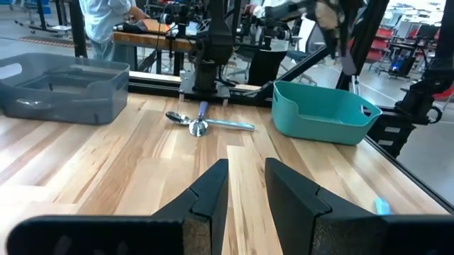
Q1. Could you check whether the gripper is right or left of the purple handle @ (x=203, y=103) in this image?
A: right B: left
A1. A: right

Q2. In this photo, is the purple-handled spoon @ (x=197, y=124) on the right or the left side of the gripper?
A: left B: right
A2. A: left

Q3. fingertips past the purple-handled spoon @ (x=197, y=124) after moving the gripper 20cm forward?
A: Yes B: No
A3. B: No

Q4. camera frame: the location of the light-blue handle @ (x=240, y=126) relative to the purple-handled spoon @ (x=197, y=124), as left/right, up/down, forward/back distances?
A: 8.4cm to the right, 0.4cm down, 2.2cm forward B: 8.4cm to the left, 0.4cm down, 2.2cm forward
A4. A: 8.4cm to the right, 0.4cm down, 2.2cm forward

